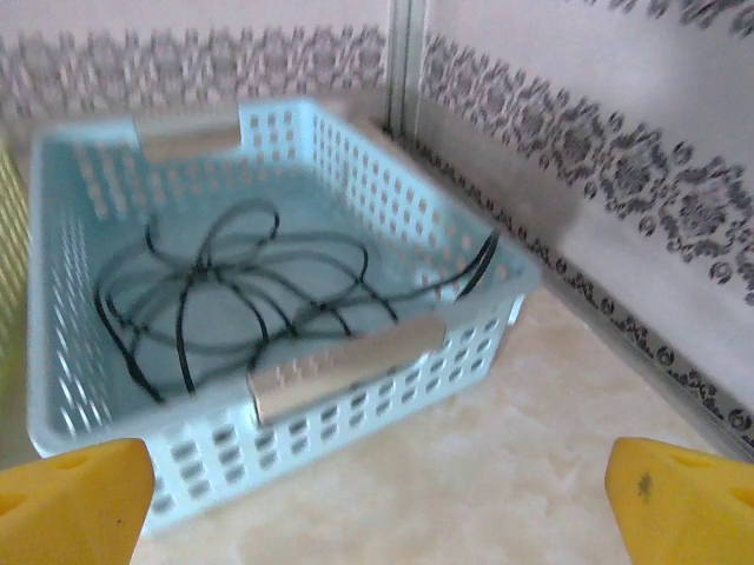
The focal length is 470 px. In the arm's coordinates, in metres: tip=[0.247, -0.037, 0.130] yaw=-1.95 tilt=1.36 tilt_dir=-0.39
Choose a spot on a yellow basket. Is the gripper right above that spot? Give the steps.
Yellow basket: pixel (14, 211)
Going straight down, the gripper lands: below the picture
Offset right in the picture: about -0.257 m
Offset up in the picture: about 0.245 m
Picture right, in the arm's axes = (cos(yaw), sin(yaw)) = (cos(-1.95), sin(-1.95)) = (-0.370, -0.929)
Picture up, in the arm's axes = (-sin(yaw), cos(yaw)) = (0.929, -0.370)
Move = offset right * picture right + offset up * picture up = -0.257 * (-0.370, -0.929) + 0.245 * (0.929, -0.370) = (0.323, 0.148) m
Goal = tip + move = (0.247, -0.037) + (0.323, 0.148) = (0.570, 0.111) m
Length of the move = sqrt(0.323^2 + 0.148^2) = 0.355 m
Lined up (within 0.02 m)? 0.355 >= 0.02, so no
